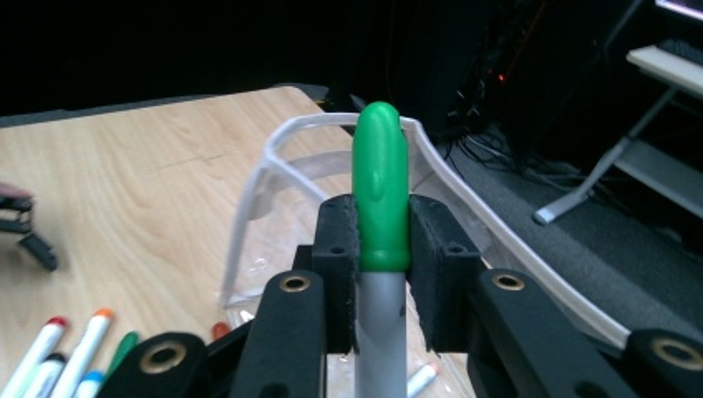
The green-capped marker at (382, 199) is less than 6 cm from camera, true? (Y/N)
N

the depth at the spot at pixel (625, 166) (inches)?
63.8 in

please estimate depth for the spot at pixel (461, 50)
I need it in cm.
149.1 cm

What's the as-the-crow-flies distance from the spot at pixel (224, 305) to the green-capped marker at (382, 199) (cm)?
30.7 cm

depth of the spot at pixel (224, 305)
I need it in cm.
36.2 cm

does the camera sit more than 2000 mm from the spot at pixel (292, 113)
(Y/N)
N

